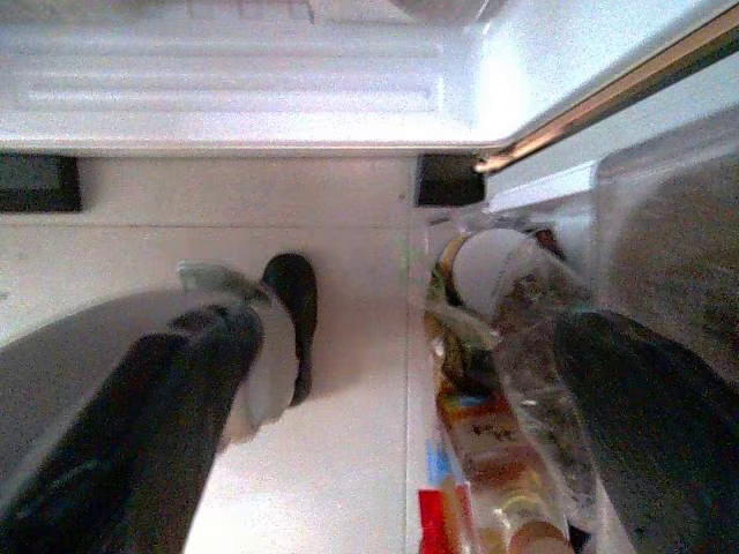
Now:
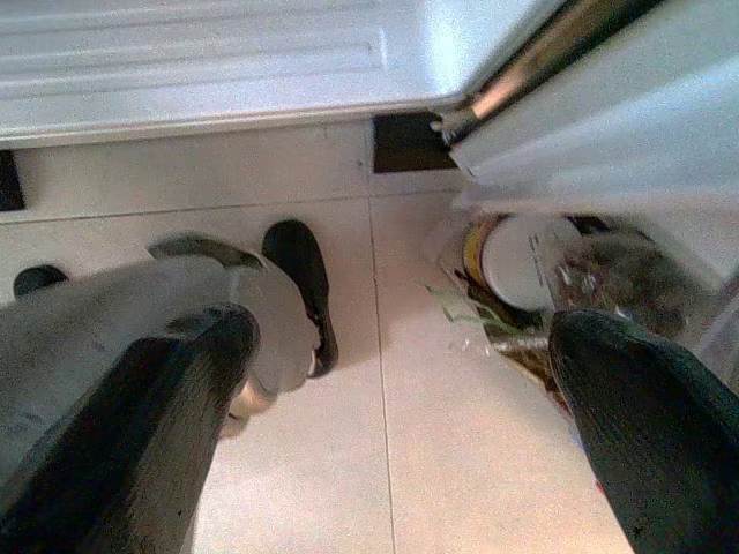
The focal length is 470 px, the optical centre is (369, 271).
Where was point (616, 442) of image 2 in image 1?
on the gripper
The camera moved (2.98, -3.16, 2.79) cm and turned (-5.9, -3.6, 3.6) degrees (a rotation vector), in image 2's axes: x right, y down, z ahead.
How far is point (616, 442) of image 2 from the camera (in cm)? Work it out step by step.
Same point in image 1: it moves with the camera, so can't triangulate
Depth ≈ 8.1 cm
